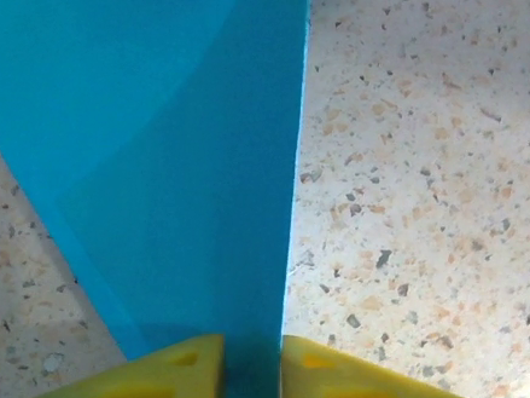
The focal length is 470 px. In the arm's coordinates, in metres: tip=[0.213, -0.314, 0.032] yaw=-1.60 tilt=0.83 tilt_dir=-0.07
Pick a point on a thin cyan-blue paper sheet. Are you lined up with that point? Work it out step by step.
Thin cyan-blue paper sheet: pixel (123, 50)
Going straight down, the gripper lands at: (248, 361)
Gap right in the picture ≈ -0.030 m
Gap up in the picture ≈ 0.070 m
Picture right, in the arm's axes = (cos(yaw), sin(yaw)) = (cos(-1.60), sin(-1.60)) = (-0.029, -1.000)
Picture up, in the arm's axes = (-sin(yaw), cos(yaw)) = (1.000, -0.029)
Move = gap right × picture right + gap up × picture up = -0.030 × (-0.029, -1.000) + 0.070 × (1.000, -0.029) = (0.071, 0.028) m
Goal = tip + move = (0.213, -0.314) + (0.071, 0.028) = (0.284, -0.286) m
Length of the move = √(0.071² + 0.028²) = 0.076 m
Lined up (within 0.02 m)? 0.076 ≥ 0.02, so no
